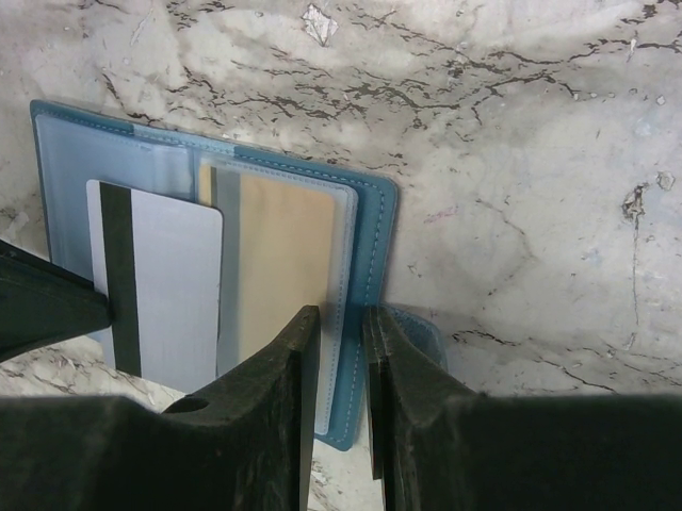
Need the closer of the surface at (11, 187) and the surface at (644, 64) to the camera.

Should be the surface at (644, 64).

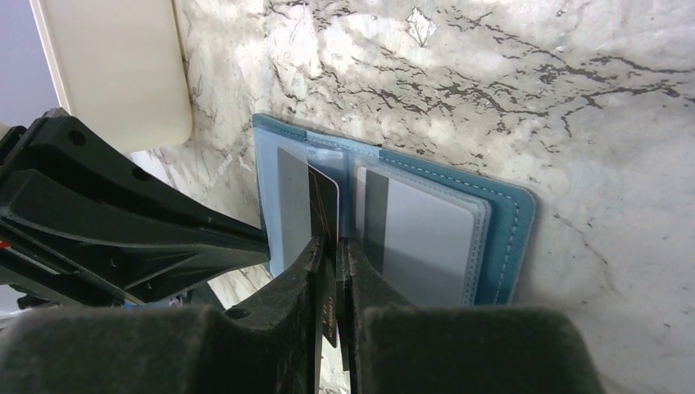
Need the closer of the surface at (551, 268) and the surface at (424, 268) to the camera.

Should be the surface at (551, 268).

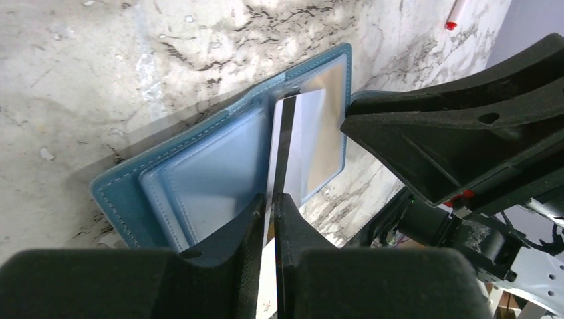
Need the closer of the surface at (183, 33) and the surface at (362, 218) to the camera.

Should be the surface at (183, 33).

